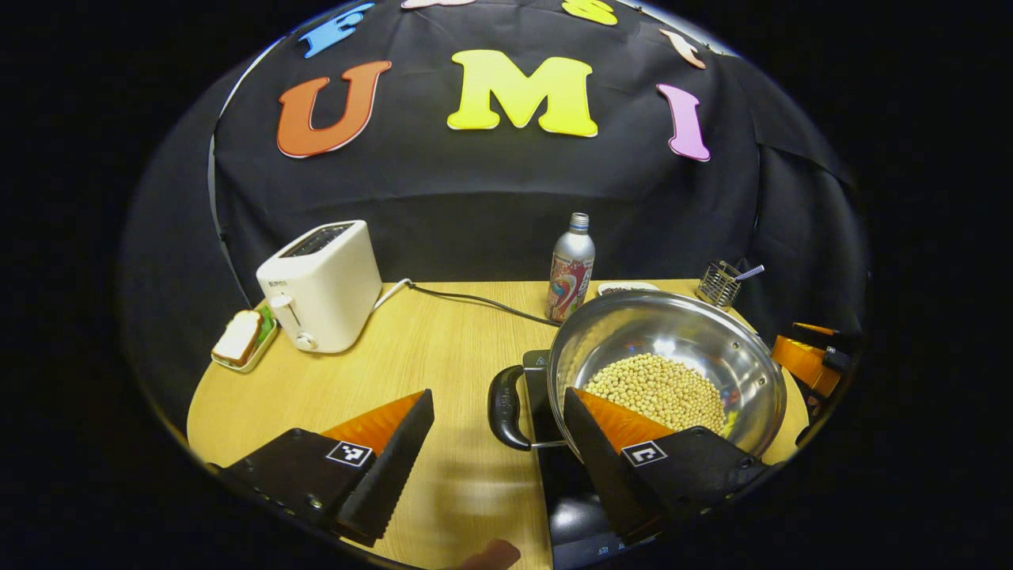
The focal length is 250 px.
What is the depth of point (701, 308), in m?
0.236
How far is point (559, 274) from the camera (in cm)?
34.5
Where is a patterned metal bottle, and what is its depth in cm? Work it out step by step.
Pixel: (574, 246)
Edge pixels: (551, 264), (591, 271)
Apparent size = sqrt((591 - 551)^2 + (271 - 264)^2) = 41 px
Physical size ≈ 5.7 cm
Depth = focal length * physical size / apparent size = 250 * 5.7 / 41 = 34.8 cm
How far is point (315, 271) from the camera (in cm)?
24.1
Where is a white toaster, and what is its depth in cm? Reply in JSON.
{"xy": [318, 278], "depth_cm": 24.8}
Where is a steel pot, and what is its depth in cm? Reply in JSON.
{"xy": [627, 323], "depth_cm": 25.8}
